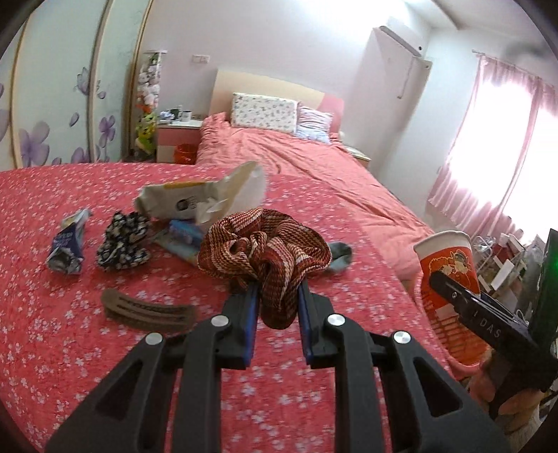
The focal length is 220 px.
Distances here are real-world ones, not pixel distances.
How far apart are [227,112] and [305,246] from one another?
2.121m

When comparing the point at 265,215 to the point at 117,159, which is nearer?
the point at 265,215

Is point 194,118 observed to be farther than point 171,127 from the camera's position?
Yes

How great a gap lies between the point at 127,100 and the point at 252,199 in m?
2.229

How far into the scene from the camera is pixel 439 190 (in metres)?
2.020

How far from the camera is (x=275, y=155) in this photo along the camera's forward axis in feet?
4.701

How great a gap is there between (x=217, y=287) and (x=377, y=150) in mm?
3142

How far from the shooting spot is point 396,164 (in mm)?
2688

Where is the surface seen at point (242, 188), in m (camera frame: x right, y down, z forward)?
(-0.037, -0.038, 0.213)

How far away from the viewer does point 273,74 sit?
182.8 centimetres

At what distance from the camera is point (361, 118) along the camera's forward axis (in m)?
2.379

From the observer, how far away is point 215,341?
6.6cm

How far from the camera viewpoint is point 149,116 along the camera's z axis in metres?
1.576

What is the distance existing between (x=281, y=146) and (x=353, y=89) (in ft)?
4.588

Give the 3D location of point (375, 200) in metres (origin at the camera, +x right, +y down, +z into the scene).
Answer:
(0.623, -0.170, 1.296)

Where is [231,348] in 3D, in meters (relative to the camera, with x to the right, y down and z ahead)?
(-0.017, 0.043, 0.066)

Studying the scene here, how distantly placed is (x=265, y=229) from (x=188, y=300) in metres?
0.133

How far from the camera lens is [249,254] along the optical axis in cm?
11.6

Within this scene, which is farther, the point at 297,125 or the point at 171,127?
the point at 297,125

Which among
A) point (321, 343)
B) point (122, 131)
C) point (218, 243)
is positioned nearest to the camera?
point (321, 343)

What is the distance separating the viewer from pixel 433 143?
209.1 centimetres

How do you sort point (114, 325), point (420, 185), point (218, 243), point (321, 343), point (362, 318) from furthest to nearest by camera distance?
point (420, 185) → point (362, 318) → point (114, 325) → point (218, 243) → point (321, 343)

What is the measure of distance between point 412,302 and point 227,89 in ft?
7.076
